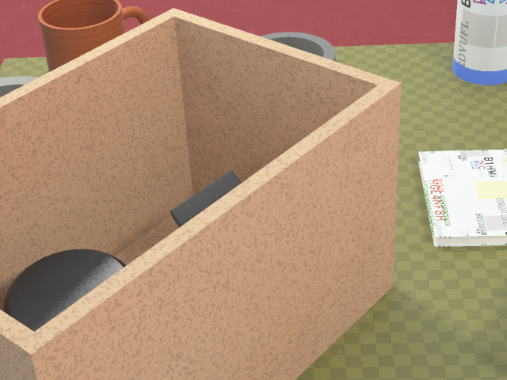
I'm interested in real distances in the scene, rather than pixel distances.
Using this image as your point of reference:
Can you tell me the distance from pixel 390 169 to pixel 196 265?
188 millimetres

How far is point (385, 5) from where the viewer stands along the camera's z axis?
8.774 ft

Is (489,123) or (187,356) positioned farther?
(489,123)

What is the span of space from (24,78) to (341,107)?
14.87 inches

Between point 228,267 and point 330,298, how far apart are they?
129 mm

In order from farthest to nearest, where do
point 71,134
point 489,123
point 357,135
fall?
point 489,123, point 71,134, point 357,135

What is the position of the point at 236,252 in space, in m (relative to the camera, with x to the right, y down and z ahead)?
(-0.009, 0.034, 0.536)

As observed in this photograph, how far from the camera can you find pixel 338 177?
1.956 ft

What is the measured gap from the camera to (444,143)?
866 millimetres

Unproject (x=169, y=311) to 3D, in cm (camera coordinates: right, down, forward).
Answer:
(-4.4, 6.3, 50.6)

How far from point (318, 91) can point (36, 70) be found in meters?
0.460

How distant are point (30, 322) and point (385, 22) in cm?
211.4

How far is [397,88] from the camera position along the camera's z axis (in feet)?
2.017

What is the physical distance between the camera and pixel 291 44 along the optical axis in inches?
39.55

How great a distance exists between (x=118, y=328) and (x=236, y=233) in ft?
0.292

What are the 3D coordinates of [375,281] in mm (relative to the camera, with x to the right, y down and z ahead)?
(87, 65, 689)

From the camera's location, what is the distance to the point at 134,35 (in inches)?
27.24

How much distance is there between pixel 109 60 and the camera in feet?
2.226

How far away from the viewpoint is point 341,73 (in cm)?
63.1

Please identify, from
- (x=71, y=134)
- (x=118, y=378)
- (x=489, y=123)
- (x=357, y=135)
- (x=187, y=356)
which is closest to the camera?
(x=118, y=378)

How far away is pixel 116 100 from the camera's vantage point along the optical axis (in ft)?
2.290
